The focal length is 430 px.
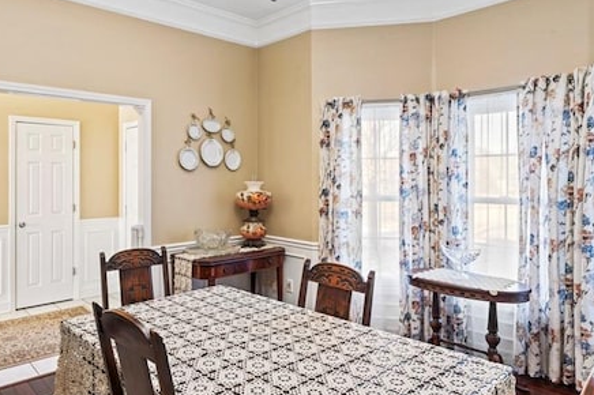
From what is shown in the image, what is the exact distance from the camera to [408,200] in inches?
146

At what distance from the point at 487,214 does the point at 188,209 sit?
97.5 inches

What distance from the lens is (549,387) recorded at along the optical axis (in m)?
3.22

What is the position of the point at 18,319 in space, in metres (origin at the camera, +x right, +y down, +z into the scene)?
(-2.87, 1.26, 4.23)

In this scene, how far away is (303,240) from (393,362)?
7.94 feet

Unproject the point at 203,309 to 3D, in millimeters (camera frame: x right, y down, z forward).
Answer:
(-495, 586, 2259)

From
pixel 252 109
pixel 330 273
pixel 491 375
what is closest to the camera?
pixel 491 375

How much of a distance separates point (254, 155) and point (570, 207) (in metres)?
2.65

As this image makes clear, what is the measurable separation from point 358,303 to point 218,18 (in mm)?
2898

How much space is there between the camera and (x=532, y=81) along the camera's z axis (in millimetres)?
3193

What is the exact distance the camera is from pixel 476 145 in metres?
3.61

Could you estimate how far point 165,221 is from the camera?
3.71m

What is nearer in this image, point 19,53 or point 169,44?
point 19,53

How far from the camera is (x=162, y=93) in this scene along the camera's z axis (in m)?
3.67

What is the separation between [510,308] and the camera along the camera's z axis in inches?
139

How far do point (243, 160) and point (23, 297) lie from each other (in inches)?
114

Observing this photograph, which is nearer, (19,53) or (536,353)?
(19,53)

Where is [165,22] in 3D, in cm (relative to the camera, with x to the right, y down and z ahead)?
(-115, -153, 363)

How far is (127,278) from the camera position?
8.69ft

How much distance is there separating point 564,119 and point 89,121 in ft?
15.5

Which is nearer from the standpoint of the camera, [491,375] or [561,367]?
[491,375]

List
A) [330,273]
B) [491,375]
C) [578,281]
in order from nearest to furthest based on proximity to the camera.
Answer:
[491,375] → [330,273] → [578,281]

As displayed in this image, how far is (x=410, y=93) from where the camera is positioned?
12.6 ft
